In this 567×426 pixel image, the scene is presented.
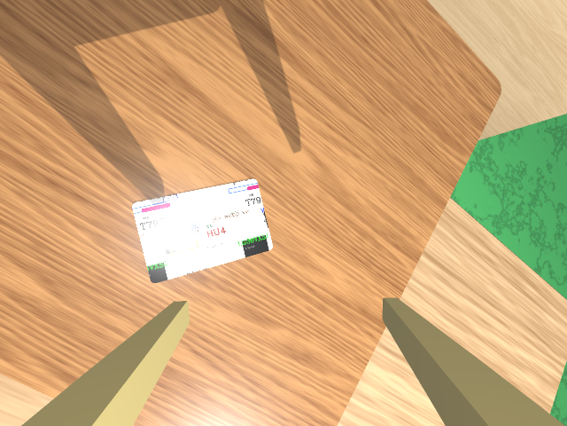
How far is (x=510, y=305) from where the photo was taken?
0.322 meters

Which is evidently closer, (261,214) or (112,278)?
(112,278)

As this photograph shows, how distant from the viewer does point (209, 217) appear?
223 millimetres

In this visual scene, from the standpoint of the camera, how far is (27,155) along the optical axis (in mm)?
190

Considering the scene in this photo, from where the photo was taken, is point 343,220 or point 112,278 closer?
point 112,278

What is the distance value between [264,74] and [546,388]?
41.3cm

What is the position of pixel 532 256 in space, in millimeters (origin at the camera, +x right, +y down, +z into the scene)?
(1329, 235, 1719)

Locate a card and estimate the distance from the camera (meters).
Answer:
[201, 229], 0.221 meters

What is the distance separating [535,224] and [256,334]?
2.056 meters

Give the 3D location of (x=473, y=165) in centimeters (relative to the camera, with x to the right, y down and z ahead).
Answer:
(95.6, -23.8, 161.6)

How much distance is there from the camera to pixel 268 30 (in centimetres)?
24.9

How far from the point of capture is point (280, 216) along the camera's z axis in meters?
0.242

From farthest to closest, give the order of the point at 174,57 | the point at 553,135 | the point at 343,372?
the point at 553,135 > the point at 343,372 > the point at 174,57

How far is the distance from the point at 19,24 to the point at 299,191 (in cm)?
20.5

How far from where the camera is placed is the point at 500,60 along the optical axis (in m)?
0.539

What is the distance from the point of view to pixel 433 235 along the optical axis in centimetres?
29.4

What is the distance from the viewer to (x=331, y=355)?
0.249 metres
